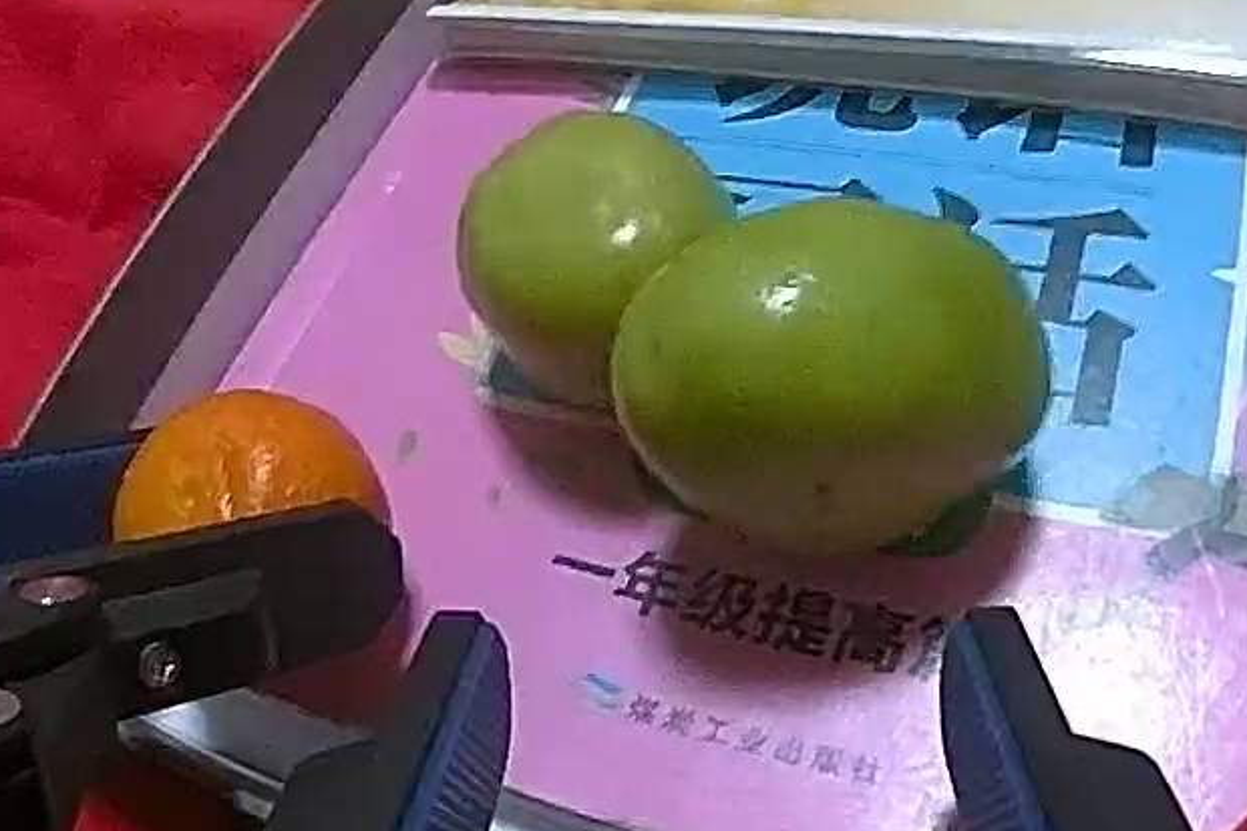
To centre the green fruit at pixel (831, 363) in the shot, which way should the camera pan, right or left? Right.
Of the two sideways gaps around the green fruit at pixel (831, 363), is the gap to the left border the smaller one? No.
